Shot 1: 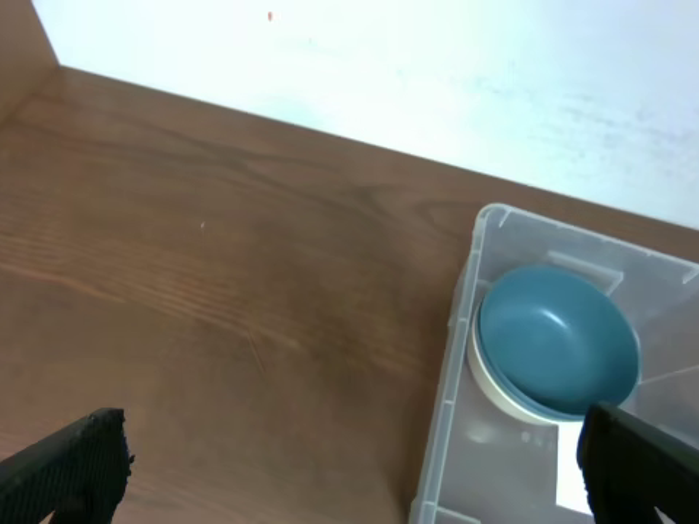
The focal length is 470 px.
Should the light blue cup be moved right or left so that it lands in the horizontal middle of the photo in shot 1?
left
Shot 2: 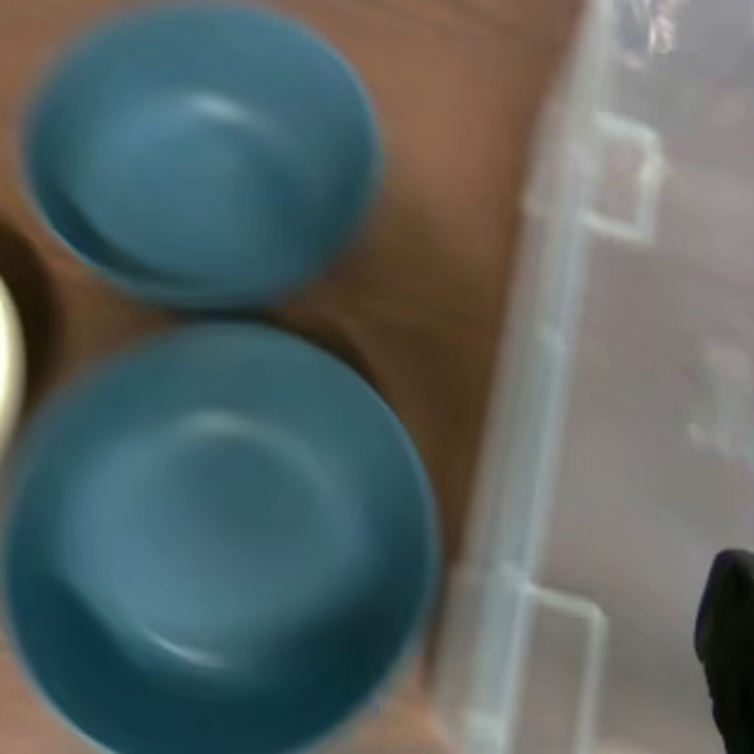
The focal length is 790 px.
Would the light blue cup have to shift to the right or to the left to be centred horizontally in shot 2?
right
